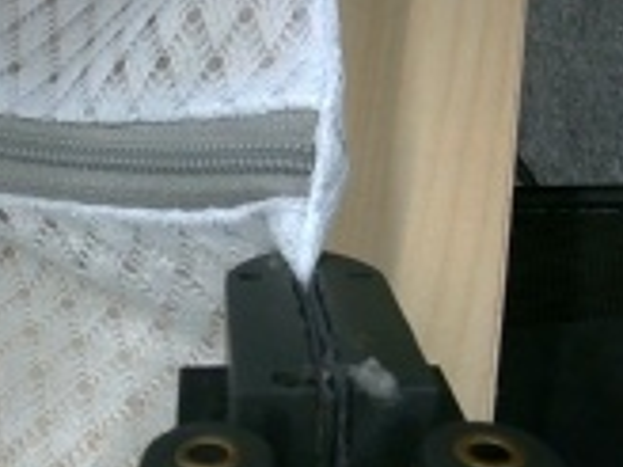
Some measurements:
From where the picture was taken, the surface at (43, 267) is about 12.8 centimetres away.
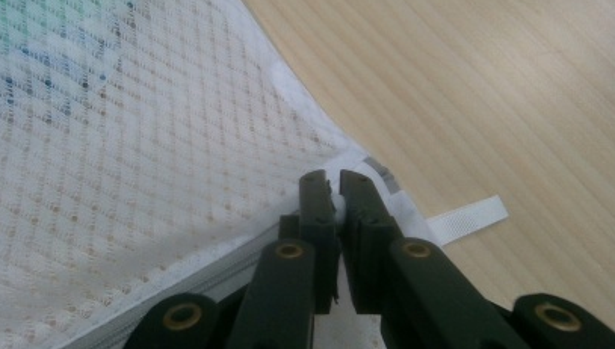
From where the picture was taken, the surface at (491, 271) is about 13.1 centimetres away.
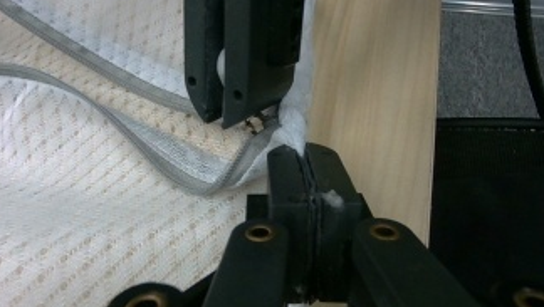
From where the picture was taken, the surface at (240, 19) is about 8.8 centimetres away.
